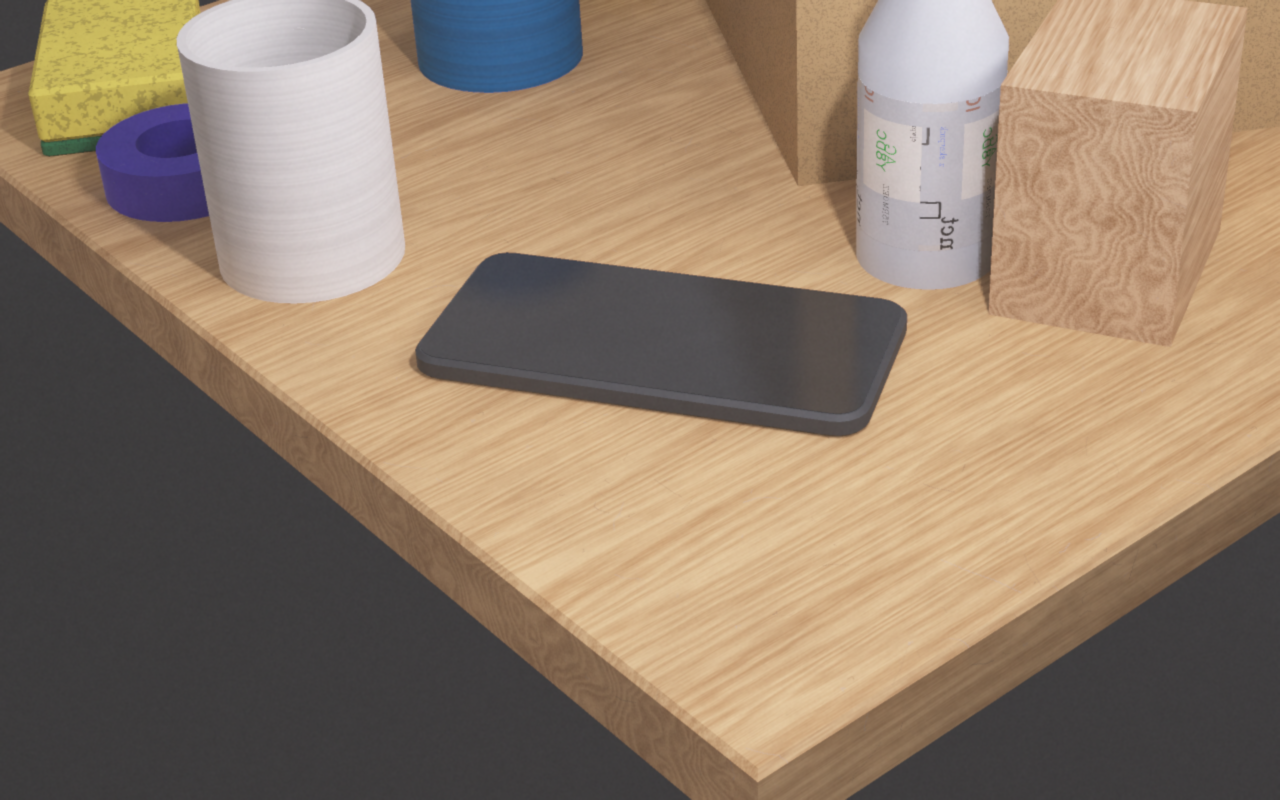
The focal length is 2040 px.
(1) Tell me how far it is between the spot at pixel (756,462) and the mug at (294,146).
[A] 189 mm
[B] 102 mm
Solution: A
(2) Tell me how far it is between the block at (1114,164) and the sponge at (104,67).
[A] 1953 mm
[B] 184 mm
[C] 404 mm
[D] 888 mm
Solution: C
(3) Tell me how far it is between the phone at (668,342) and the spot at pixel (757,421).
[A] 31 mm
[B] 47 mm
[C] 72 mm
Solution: B
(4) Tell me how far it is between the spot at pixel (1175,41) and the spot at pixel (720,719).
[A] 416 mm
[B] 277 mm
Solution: B
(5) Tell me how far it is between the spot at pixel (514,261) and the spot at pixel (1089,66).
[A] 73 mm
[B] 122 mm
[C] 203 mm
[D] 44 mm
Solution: C
